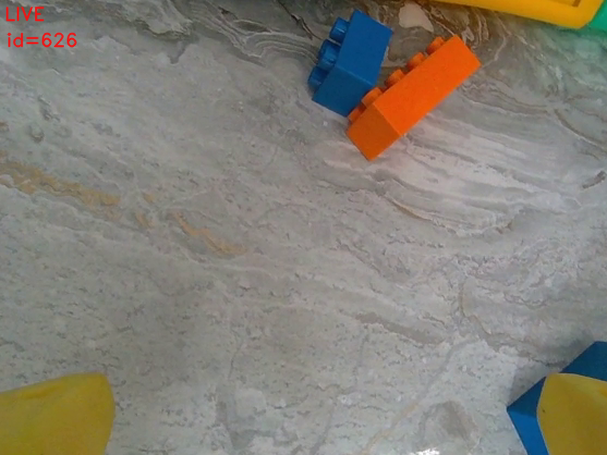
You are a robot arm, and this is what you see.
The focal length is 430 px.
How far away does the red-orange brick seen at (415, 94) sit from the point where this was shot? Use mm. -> approx. 188 millimeters
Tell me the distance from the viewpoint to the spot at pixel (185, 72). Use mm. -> approx. 191 millimeters
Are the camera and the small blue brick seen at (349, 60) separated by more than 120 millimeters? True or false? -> true
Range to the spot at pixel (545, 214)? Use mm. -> approx. 239 millimeters
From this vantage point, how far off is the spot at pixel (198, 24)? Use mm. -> approx. 198 millimeters
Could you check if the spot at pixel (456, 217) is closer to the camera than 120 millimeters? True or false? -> false
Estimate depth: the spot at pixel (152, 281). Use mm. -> approx. 170 millimeters
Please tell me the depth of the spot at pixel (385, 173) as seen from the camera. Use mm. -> approx. 212 millimeters
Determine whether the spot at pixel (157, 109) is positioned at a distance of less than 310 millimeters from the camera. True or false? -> true
